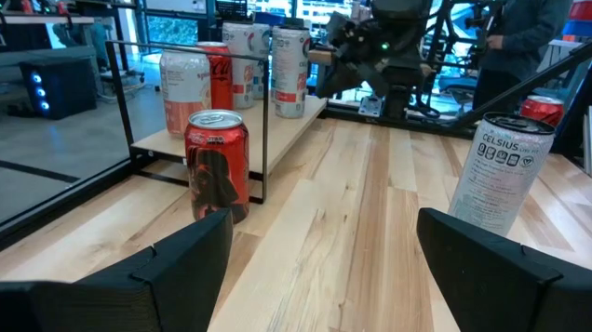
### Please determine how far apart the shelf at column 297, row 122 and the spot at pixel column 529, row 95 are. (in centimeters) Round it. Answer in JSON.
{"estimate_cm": 55}

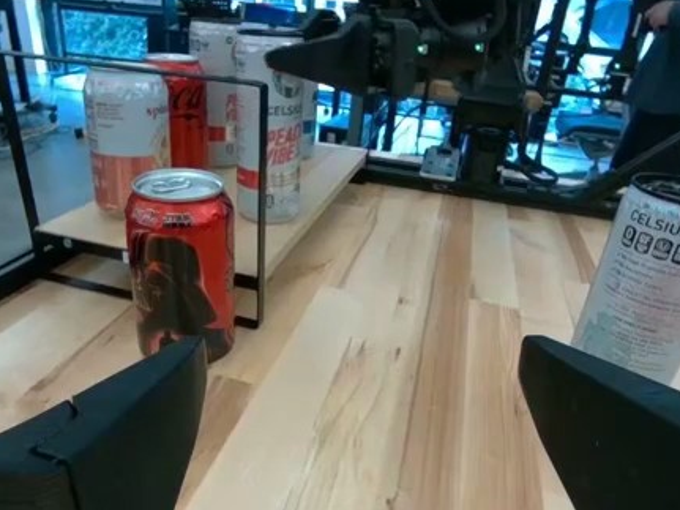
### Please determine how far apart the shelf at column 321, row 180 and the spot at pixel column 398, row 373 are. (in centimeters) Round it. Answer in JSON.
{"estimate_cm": 29}

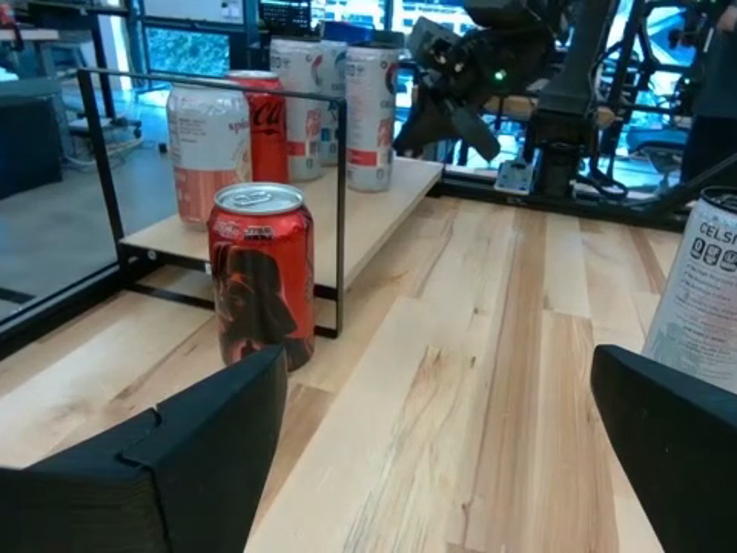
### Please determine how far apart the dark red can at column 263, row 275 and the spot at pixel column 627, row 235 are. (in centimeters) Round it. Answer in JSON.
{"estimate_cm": 52}

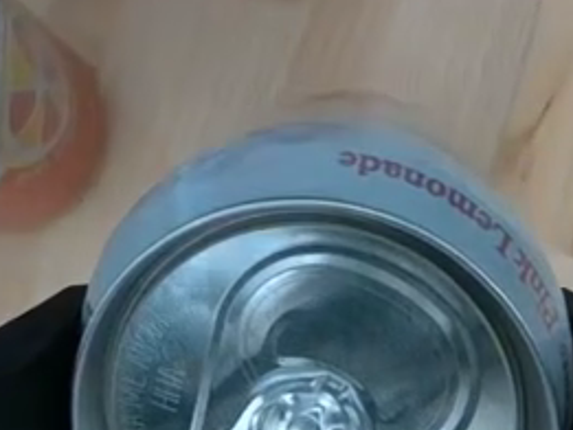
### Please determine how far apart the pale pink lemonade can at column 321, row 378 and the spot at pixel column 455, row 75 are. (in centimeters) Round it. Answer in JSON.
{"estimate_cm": 15}

